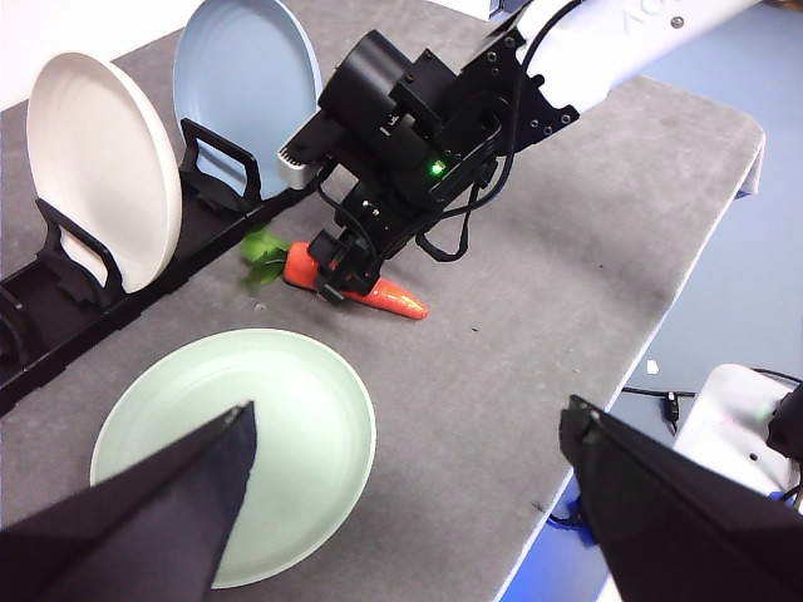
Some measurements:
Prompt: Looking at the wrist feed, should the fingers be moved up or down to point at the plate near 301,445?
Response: down

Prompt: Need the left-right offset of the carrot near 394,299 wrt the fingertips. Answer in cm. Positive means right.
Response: -1.5

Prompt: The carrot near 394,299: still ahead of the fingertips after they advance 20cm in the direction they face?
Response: Yes.

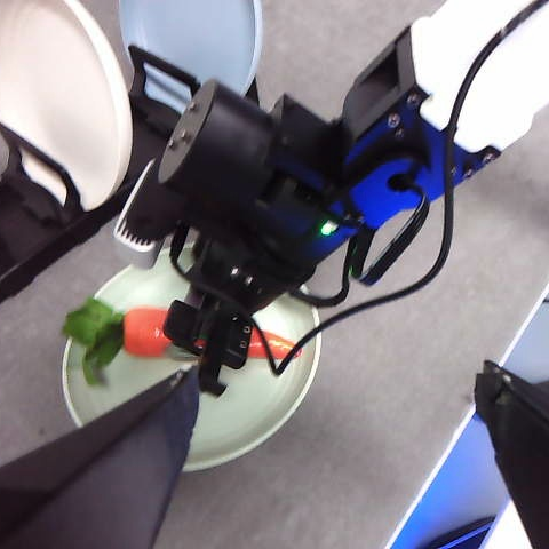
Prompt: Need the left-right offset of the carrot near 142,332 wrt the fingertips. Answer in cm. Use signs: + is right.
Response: -15.7

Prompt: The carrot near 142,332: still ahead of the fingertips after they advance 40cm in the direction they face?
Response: No.

